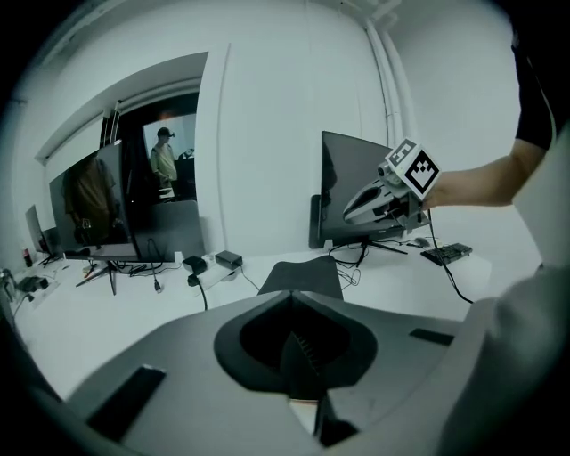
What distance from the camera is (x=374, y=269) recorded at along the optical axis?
441 mm

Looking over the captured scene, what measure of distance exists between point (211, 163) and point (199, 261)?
38.6 centimetres

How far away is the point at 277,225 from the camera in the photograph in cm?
62.4

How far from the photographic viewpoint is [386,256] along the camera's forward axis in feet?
1.741

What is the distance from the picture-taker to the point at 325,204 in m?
0.438

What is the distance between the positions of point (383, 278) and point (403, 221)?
0.900 ft

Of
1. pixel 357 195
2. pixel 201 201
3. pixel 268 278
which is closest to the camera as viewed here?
pixel 357 195

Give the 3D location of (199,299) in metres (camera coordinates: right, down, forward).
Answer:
(-0.247, 0.206, 0.310)

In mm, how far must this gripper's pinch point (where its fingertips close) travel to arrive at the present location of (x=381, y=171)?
262

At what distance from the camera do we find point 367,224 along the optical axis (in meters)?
0.503

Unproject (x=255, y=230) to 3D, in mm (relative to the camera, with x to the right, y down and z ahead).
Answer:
(-147, 17, 606)

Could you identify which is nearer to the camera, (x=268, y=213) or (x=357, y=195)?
(x=357, y=195)

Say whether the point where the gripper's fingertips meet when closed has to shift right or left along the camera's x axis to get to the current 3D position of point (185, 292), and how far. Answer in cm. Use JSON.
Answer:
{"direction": "left", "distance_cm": 31.5}

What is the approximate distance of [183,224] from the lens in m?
0.438

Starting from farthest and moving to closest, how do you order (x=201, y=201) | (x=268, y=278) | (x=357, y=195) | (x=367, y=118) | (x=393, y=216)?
1. (x=367, y=118)
2. (x=201, y=201)
3. (x=268, y=278)
4. (x=357, y=195)
5. (x=393, y=216)

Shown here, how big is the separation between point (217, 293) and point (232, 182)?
434mm

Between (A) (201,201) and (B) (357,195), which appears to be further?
(A) (201,201)

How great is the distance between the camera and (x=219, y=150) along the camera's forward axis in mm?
491

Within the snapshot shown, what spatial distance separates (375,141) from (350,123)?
0.212m

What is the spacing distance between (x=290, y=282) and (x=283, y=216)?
315 mm

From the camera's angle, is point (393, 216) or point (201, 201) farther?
point (201, 201)

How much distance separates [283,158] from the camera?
0.563 metres

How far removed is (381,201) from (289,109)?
23.95 inches

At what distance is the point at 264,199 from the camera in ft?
1.916

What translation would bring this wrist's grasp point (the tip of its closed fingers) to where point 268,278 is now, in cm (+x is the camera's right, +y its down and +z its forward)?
(-6.9, 11.7, 31.2)

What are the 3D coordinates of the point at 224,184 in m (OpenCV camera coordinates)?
(-0.267, -0.179, 0.534)

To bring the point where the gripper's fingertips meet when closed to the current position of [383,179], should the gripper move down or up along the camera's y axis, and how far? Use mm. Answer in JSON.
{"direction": "up", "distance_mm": 146}
